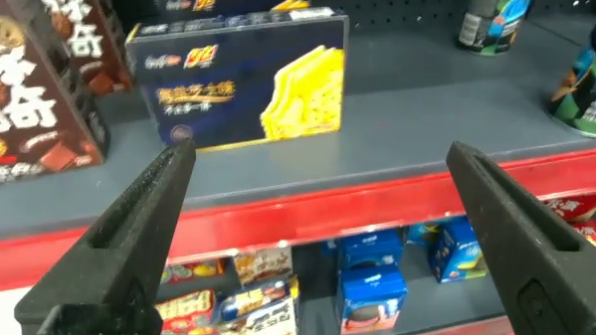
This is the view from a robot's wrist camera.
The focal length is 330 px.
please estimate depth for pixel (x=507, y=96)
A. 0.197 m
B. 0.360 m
B. 0.360 m
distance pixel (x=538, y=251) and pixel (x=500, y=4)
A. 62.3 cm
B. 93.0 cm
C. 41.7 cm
C. 41.7 cm
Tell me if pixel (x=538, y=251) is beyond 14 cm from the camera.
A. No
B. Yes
A. No
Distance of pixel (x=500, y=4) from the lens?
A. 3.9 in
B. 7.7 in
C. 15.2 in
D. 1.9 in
C. 15.2 in
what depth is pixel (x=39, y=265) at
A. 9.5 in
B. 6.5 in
A. 9.5 in
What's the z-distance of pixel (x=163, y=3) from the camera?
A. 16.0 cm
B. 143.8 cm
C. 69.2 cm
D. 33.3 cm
D. 33.3 cm
